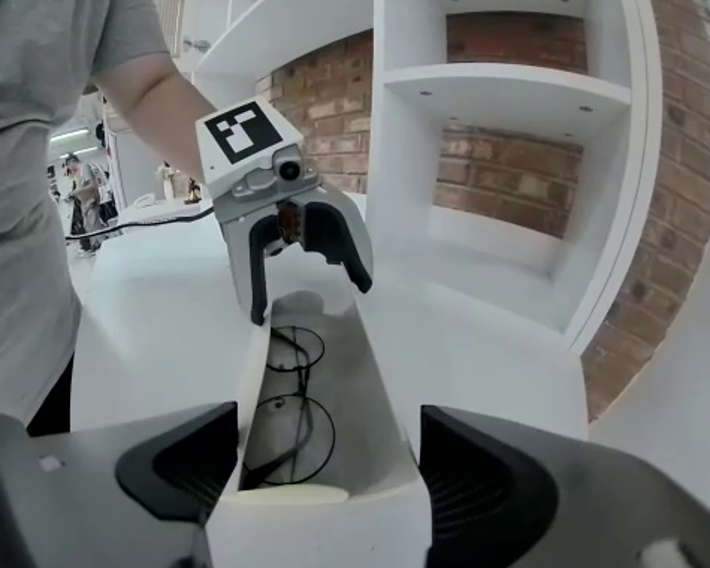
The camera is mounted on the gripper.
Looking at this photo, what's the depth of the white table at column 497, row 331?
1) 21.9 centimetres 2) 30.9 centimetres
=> 1
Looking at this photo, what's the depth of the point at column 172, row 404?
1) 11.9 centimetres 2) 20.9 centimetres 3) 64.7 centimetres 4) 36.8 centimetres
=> 1
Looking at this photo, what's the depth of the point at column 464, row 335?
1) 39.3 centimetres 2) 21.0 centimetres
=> 2
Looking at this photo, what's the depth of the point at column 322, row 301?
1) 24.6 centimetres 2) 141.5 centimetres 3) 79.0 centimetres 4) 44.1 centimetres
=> 1
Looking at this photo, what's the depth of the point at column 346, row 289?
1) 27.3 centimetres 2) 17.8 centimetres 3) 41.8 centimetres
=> 1
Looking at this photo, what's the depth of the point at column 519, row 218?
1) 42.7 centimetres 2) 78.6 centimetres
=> 1
